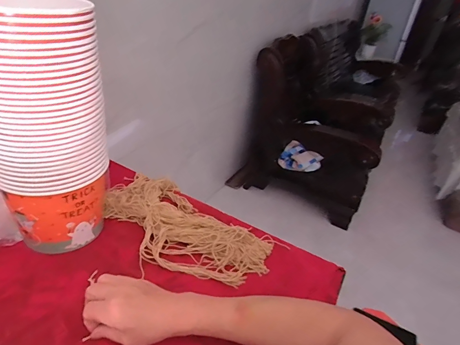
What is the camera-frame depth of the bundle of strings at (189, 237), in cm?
59.8
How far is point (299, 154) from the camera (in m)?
1.877
